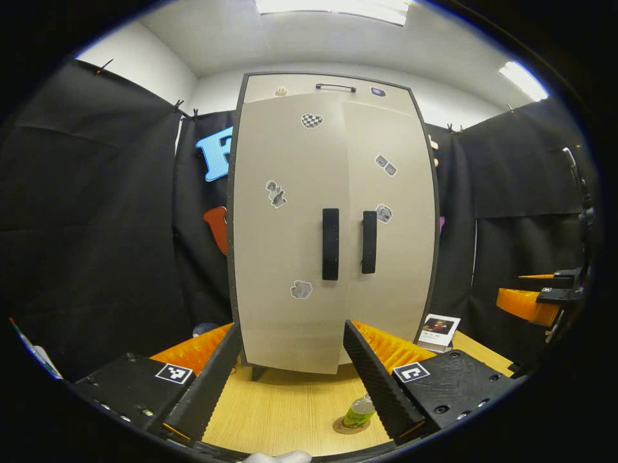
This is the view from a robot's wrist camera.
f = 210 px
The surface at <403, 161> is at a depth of 16.3 inches.
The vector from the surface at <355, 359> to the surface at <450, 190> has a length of 51.1 inches.
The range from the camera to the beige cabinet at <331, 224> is 13.5 inches.
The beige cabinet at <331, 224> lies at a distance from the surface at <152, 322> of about 40.2 inches.
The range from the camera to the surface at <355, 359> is 4.5 inches.
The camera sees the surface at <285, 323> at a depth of 14.5 inches.
